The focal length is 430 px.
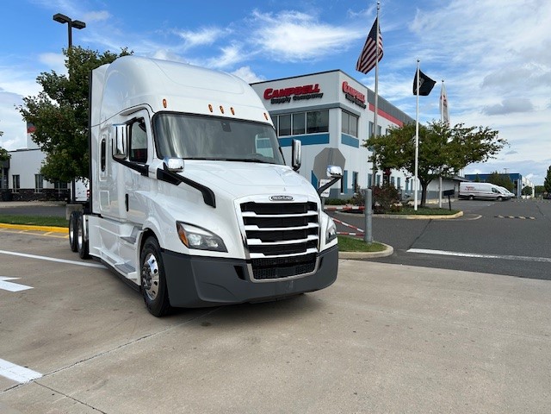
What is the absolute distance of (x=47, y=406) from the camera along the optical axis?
317cm

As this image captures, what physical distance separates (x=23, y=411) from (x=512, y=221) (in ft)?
71.1

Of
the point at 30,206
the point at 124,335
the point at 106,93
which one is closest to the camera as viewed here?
the point at 124,335

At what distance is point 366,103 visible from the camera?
35.1 meters

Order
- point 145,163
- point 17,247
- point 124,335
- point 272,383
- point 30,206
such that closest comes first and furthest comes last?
point 272,383
point 124,335
point 145,163
point 17,247
point 30,206

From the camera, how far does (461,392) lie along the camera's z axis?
3424mm

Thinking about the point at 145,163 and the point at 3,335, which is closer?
the point at 3,335

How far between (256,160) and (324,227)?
54.6 inches

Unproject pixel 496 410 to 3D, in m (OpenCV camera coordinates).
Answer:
(1.63, 1.50, 3.17)

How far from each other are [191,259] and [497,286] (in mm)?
5275

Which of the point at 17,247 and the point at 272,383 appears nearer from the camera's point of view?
the point at 272,383

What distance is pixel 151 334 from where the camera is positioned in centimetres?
468

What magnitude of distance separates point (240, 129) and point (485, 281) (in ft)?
16.4

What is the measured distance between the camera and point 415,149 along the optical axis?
23641 millimetres

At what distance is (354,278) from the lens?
7602mm

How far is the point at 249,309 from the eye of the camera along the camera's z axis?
5582 millimetres

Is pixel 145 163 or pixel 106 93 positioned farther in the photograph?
pixel 106 93

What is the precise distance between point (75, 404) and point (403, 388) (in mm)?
2549

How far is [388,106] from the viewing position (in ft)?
140

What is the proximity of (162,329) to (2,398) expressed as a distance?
1.75m

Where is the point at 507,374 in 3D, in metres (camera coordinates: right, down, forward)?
(2.04, 1.47, 3.77)

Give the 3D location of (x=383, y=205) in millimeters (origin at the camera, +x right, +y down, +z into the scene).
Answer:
(5485, -66, 21766)

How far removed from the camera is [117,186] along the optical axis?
6688 millimetres
